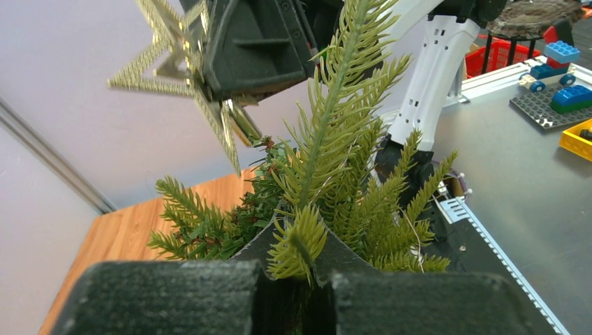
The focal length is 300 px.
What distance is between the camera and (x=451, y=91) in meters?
0.774

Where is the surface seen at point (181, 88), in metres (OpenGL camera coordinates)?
(-0.045, 0.031, -0.114)

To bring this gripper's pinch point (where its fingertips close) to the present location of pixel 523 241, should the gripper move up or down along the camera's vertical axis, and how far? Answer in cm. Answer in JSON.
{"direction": "down", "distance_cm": 9.5}

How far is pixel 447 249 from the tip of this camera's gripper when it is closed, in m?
0.437

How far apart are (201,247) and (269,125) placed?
0.667 metres

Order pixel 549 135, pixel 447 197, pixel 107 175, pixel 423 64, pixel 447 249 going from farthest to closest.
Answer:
pixel 107 175
pixel 549 135
pixel 447 197
pixel 447 249
pixel 423 64

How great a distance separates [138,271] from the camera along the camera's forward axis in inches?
1.33

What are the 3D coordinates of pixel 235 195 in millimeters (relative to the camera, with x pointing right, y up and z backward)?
(-162, -61, -744)

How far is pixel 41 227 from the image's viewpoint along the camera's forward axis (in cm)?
67.4

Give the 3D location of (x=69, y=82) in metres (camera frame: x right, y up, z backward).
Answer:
(-0.505, 0.193, -0.649)

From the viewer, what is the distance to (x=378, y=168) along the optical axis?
0.520 meters

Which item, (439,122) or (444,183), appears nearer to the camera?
(444,183)

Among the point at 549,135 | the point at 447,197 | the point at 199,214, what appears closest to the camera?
the point at 199,214

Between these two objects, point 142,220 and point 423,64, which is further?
point 142,220

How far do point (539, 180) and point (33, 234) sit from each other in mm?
1033

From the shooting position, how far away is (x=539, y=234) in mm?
474

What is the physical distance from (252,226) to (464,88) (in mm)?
835

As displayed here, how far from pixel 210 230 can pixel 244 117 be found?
5.7 cm

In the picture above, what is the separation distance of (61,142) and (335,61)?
87.5cm

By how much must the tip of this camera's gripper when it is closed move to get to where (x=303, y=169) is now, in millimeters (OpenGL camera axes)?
(2, 18, 46)

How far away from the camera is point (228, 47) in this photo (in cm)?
13.7

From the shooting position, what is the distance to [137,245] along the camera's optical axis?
27.76 inches

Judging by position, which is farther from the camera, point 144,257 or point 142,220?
point 142,220

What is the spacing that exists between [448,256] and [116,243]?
2.392 ft

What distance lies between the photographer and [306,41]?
187 mm

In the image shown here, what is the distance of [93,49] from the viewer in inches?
24.35

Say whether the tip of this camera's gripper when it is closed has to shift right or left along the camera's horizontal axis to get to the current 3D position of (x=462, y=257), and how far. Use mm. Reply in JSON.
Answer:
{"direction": "right", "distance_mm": 259}
